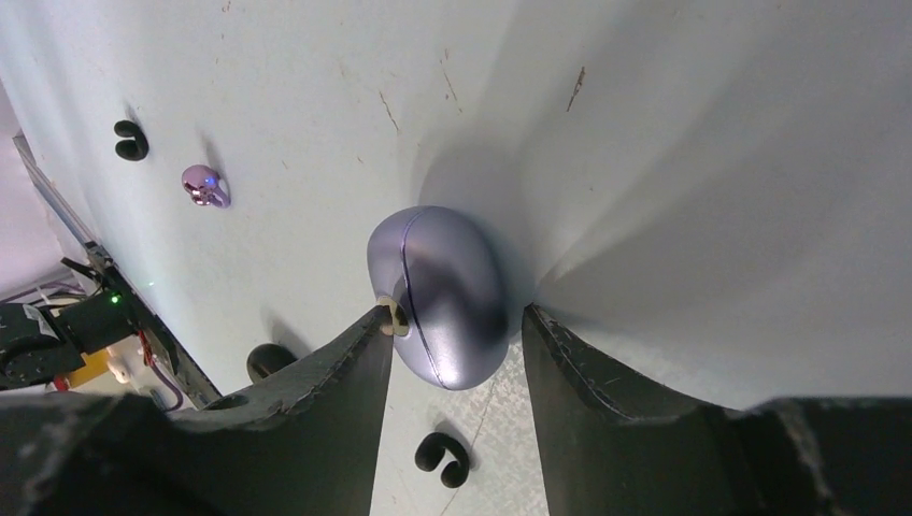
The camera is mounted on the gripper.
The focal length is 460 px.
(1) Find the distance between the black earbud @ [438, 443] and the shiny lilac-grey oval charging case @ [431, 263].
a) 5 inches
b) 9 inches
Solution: a) 5 inches
